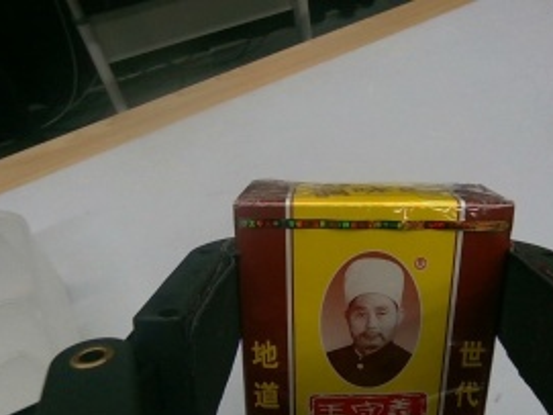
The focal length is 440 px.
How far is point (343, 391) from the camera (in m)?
0.097
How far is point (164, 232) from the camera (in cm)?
28.4
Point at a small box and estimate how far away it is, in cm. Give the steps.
Position in the image: (372, 260)
Endpoints: (243, 335), (494, 335)
Size in pixels = 494 - 243 = 251 px
Actual size: about 5.3 cm
Distance = focal length * actual size / size in pixels = 440 * 5.3 / 251 = 9.3 cm
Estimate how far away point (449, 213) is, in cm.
8.7
